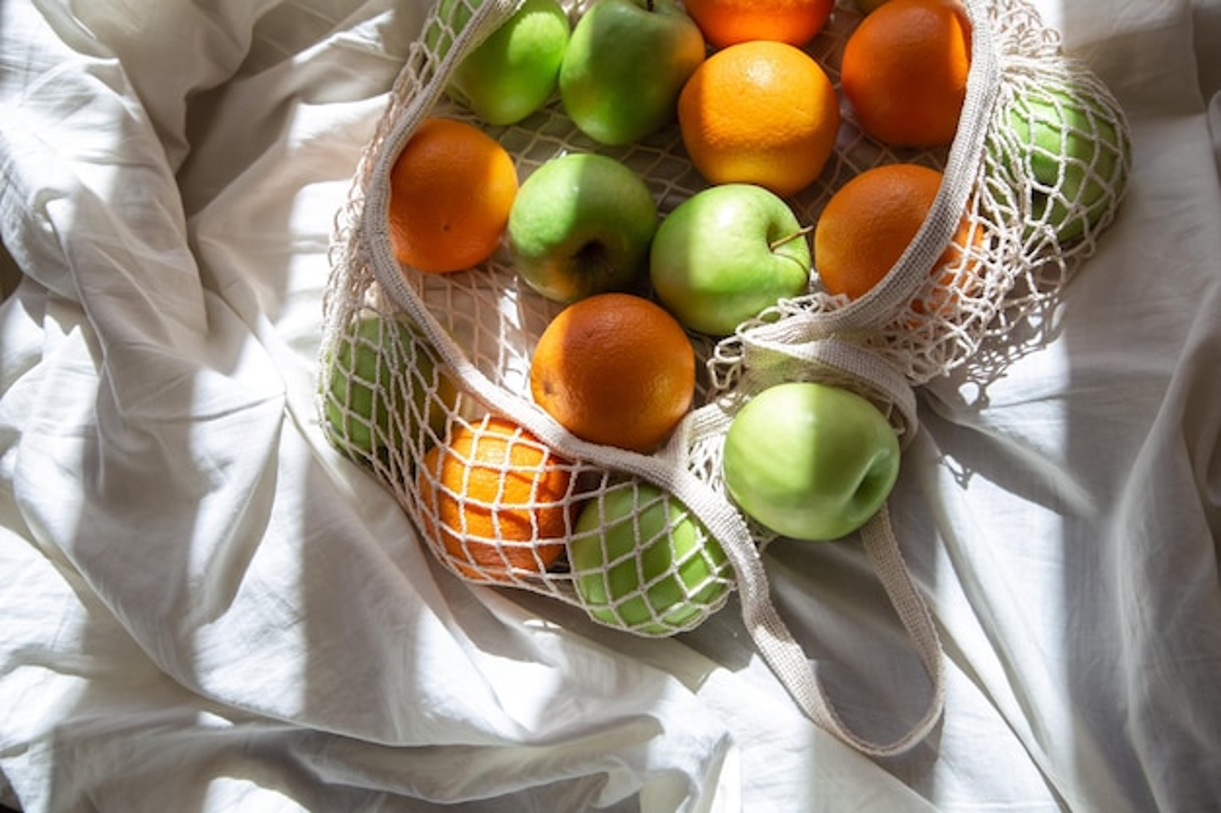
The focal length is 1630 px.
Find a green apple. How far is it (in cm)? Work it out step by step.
Pixel: (810, 461)
Edges: (724, 453), (898, 466)
Size in pixels = √((898 - 724)² + (466 - 453)²) = 174 px
True size ≈ 7.7 cm
Depth = focal length · true size / size in pixels = 1630 · 7.7 / 174 = 72.1 cm
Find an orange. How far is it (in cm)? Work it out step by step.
Pixel: (496, 500)
Edges: (457, 427), (535, 574)
Size in pixels = √((535 - 457)² + (574 - 427)²) = 166 px
True size ≈ 7.6 cm
Depth = focal length · true size / size in pixels = 1630 · 7.6 / 166 = 74.6 cm
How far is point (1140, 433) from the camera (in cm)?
73.0
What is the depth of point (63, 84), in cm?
80.3
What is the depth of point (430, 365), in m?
0.764
